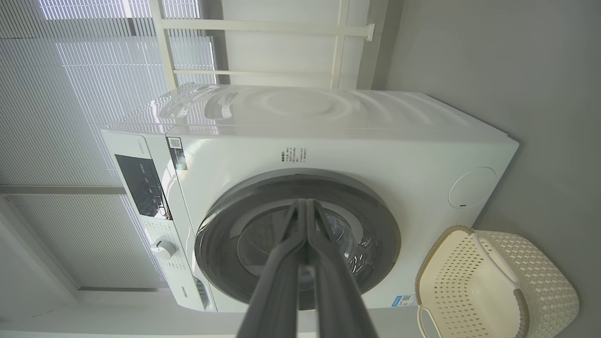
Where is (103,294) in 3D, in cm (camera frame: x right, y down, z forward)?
(-144.5, 93.9, 163.5)

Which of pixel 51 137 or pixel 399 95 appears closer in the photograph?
pixel 399 95

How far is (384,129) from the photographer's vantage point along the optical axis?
435mm

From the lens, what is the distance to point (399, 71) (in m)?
0.93

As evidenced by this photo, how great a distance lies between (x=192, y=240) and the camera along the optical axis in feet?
1.73

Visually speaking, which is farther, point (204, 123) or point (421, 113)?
point (421, 113)

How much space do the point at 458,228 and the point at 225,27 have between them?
105.4 centimetres

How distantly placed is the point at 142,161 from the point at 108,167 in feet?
3.71

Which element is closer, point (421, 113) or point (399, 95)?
point (421, 113)

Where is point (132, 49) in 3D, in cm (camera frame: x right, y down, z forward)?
(-74.4, -53.1, 99.9)

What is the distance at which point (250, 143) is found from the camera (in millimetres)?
403

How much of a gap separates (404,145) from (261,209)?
299 mm

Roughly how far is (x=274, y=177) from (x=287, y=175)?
24 millimetres

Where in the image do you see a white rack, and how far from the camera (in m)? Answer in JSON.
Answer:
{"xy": [338, 46], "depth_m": 0.994}

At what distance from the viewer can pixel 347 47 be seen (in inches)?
40.16

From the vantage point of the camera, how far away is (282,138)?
39.9 cm

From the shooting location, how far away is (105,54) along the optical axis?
1.00 meters

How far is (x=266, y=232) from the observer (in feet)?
1.77
